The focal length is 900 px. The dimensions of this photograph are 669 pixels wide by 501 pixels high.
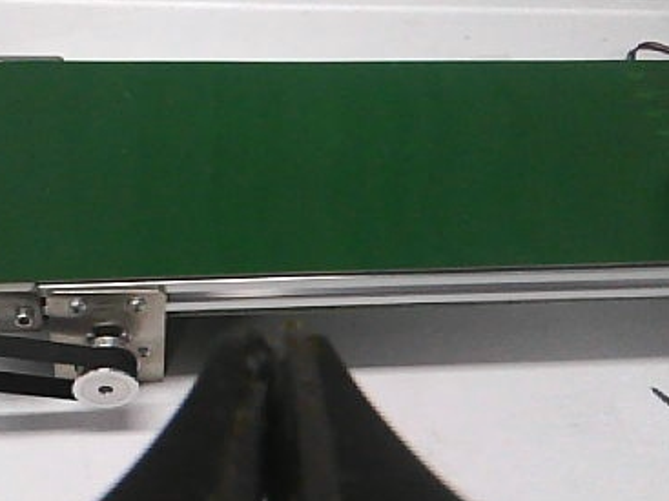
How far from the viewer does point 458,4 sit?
0.673m

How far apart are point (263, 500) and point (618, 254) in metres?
0.354

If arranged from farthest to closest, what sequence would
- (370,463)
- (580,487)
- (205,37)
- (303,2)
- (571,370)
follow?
(303,2), (205,37), (571,370), (580,487), (370,463)

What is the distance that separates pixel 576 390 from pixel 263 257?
17.5cm

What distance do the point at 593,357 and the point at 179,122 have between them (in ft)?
0.785

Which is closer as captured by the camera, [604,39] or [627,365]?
[627,365]

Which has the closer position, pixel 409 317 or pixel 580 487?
pixel 580 487

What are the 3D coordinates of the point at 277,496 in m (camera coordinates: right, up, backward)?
(-0.007, -0.028, -0.105)

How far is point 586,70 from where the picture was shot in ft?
1.671

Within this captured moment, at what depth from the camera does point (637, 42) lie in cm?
66.4

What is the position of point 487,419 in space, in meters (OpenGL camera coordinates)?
(0.071, -0.079, -0.436)

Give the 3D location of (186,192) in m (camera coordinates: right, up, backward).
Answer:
(-0.068, 0.027, -0.410)

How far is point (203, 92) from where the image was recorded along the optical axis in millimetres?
459

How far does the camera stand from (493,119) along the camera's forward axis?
0.472 m

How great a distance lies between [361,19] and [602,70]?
0.198 m

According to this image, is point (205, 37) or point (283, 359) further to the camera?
point (205, 37)

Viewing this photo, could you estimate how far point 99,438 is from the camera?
0.402 meters

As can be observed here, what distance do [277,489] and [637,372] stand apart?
397 mm

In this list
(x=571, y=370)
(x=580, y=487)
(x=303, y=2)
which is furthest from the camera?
(x=303, y=2)

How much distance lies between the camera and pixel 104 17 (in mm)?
609

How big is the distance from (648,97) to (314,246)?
0.727 feet

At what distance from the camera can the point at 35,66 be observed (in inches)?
17.95

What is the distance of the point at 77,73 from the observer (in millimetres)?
457
